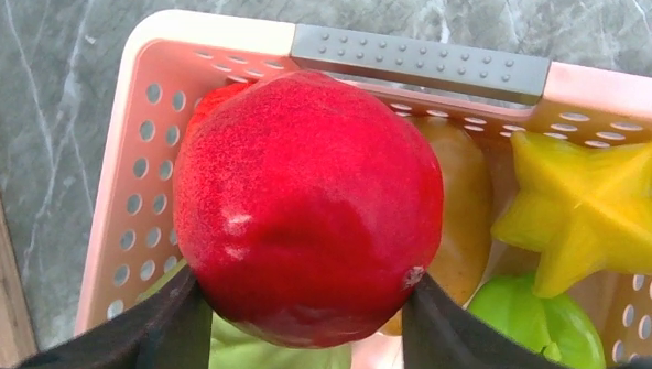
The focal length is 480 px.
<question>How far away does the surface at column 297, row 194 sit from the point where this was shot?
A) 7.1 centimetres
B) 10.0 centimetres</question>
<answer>B) 10.0 centimetres</answer>
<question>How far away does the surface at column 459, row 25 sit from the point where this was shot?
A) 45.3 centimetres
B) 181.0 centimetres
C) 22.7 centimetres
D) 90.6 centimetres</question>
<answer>C) 22.7 centimetres</answer>
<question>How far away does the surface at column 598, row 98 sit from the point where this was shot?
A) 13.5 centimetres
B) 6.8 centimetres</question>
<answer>A) 13.5 centimetres</answer>
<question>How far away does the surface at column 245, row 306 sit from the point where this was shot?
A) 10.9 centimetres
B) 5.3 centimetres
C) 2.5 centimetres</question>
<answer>A) 10.9 centimetres</answer>
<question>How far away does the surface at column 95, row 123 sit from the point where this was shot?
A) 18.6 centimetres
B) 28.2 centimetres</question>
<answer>B) 28.2 centimetres</answer>
